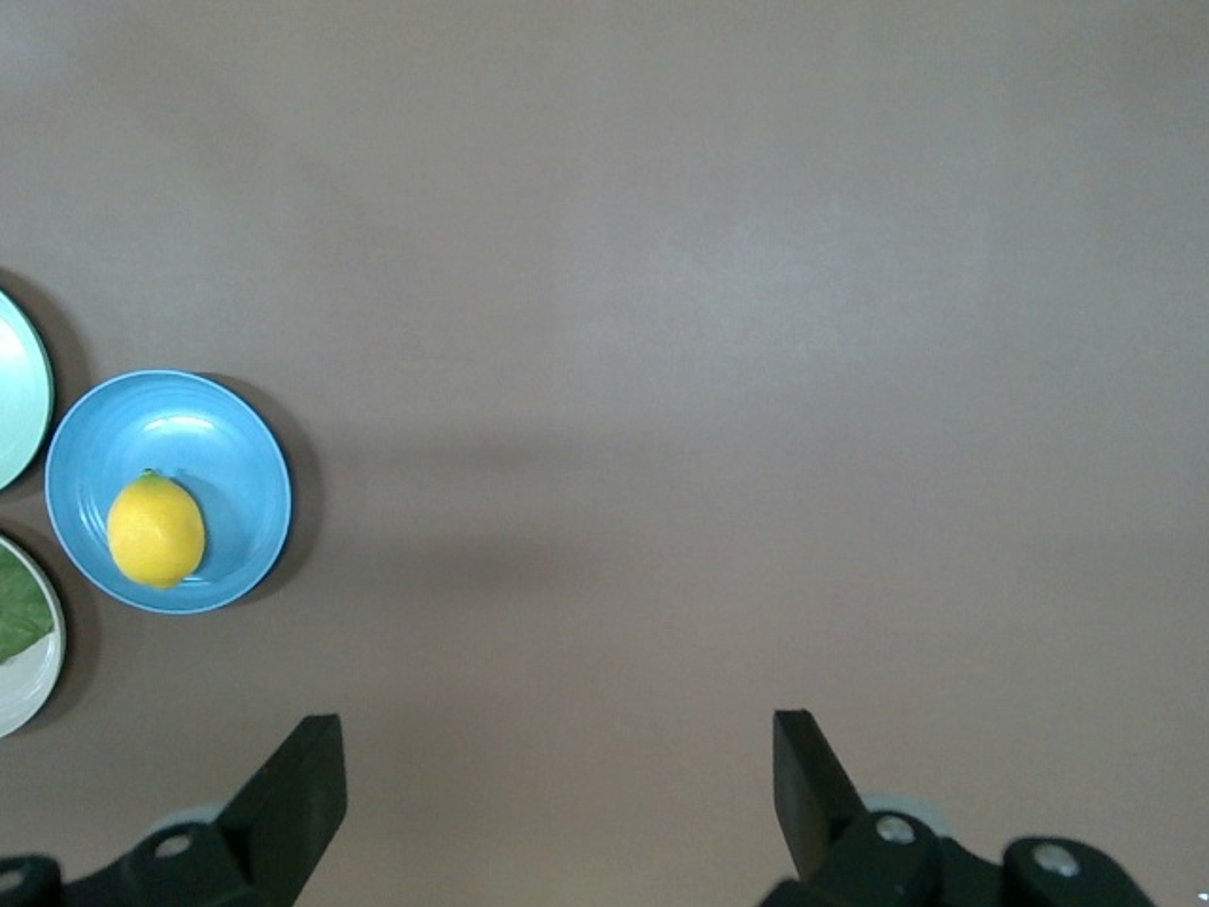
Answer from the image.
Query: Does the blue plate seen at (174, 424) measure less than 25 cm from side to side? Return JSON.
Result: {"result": true}
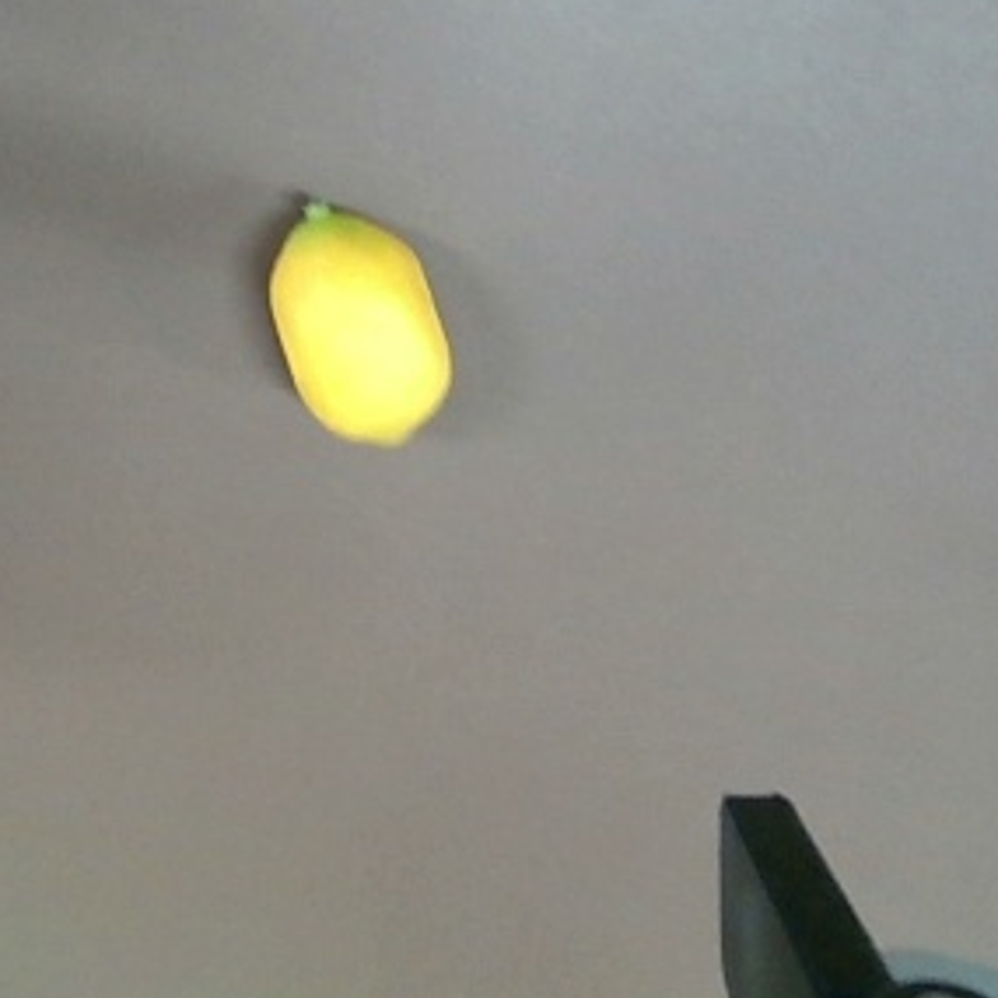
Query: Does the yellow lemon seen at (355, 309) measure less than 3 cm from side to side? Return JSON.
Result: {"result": false}
